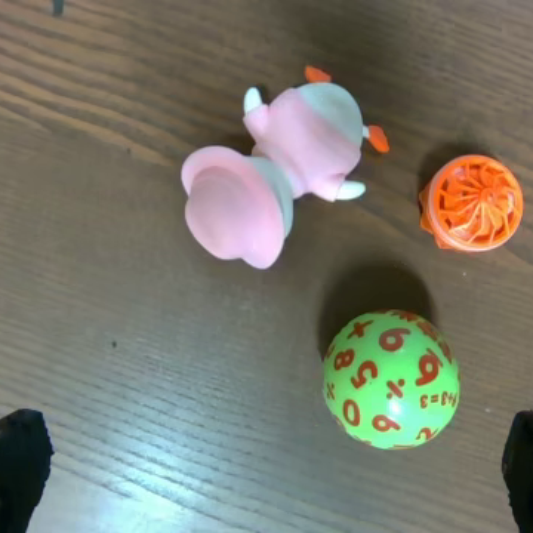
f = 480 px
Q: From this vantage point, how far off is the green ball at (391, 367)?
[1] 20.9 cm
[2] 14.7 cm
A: [1] 20.9 cm
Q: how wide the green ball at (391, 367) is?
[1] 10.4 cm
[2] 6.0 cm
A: [2] 6.0 cm
